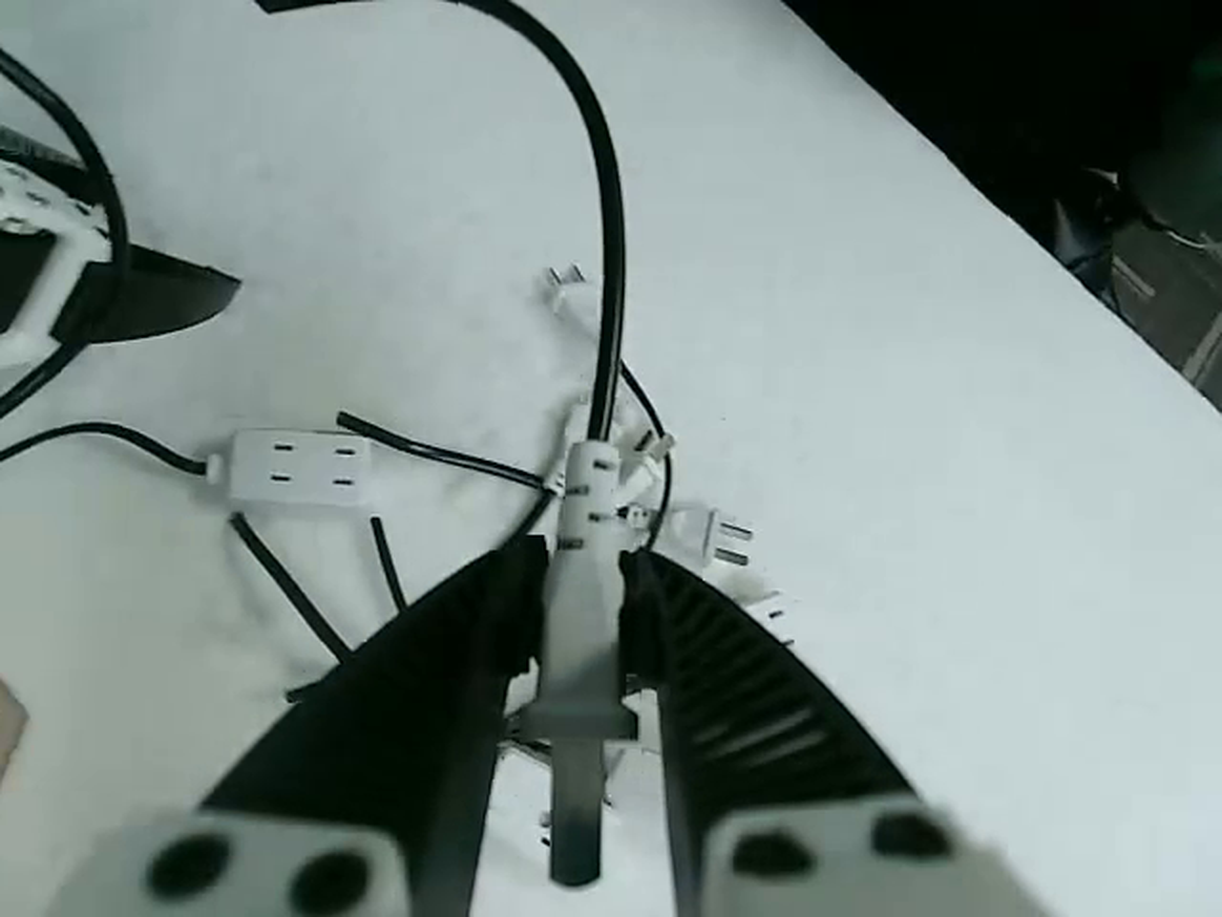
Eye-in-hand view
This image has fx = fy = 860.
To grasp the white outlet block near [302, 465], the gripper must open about 2.7 centimeters.
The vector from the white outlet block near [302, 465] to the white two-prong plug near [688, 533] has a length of 15.3 centimeters.
